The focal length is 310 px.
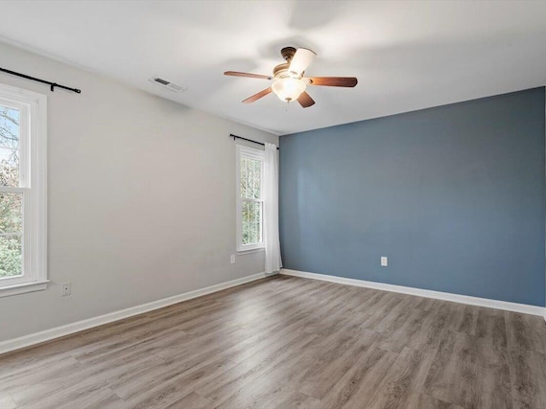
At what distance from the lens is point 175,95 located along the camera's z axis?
3.72m

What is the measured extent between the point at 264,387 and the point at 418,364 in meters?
1.25

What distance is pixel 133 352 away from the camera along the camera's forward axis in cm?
254

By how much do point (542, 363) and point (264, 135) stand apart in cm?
450

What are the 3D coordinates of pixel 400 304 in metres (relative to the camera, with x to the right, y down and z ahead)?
(1.62, 1.27, 3.94)

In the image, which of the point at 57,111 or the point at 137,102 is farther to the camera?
the point at 137,102

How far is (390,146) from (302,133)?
1.57m

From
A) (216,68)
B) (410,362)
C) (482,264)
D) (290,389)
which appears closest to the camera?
(290,389)

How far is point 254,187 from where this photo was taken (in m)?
5.34

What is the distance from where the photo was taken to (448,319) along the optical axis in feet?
11.2

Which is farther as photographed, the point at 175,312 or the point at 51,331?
the point at 175,312

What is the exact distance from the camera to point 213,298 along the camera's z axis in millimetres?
4094

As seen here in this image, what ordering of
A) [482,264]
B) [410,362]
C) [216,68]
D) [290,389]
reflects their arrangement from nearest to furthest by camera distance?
1. [290,389]
2. [410,362]
3. [216,68]
4. [482,264]

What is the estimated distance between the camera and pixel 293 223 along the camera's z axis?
5.63 m

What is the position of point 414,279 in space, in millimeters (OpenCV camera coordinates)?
(2004, 1064, 4406)

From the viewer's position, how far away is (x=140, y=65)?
9.78ft

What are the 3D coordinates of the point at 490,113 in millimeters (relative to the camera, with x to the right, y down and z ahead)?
(2709, -1135, 3875)

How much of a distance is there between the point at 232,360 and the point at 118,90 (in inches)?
118

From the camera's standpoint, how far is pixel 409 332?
3034mm

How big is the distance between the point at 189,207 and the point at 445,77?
3375 millimetres

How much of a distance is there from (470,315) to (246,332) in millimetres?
2571

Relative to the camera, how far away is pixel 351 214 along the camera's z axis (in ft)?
16.4

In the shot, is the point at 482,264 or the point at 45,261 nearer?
the point at 45,261
